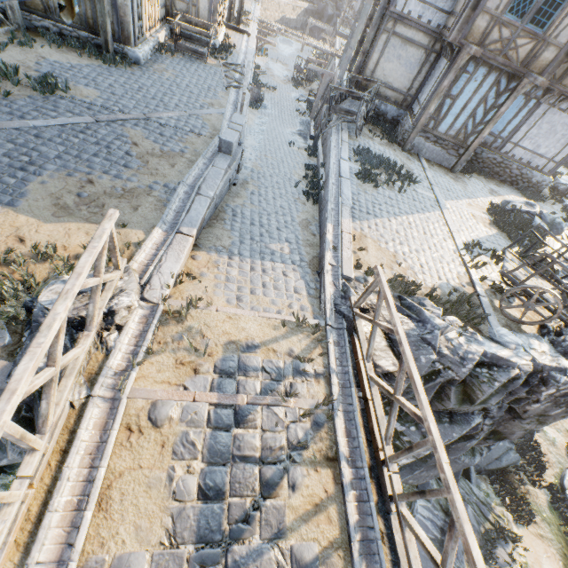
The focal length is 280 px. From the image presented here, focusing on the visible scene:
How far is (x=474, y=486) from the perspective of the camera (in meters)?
11.5

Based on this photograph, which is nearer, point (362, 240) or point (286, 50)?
point (362, 240)

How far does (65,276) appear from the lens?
4367mm

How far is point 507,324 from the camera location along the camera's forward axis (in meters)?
7.34

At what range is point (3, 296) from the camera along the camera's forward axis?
406cm

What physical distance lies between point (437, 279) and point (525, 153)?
39.5ft

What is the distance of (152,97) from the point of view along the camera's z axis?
9.37 meters

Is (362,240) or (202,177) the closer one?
(202,177)

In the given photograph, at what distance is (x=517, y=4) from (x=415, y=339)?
12551 millimetres

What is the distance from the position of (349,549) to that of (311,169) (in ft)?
41.8

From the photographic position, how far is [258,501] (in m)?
3.44

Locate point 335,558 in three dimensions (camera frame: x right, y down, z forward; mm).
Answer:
(596, 3208, 3316)

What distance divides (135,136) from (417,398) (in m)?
8.90

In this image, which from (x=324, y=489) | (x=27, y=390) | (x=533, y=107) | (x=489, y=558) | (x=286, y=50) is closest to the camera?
(x=27, y=390)

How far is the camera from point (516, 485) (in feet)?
41.7

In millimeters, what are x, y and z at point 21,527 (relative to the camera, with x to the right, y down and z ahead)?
(-2552, 2371, 2764)

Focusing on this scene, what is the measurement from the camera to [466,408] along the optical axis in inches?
269

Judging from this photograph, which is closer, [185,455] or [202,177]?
[185,455]

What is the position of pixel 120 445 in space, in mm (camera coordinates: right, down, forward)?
(-1948, 1927, 3379)

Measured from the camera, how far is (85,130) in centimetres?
719

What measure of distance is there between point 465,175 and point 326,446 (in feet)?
49.4

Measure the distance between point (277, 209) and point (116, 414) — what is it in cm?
691

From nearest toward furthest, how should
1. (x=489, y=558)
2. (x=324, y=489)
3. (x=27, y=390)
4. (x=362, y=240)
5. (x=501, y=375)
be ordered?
(x=27, y=390)
(x=324, y=489)
(x=501, y=375)
(x=362, y=240)
(x=489, y=558)
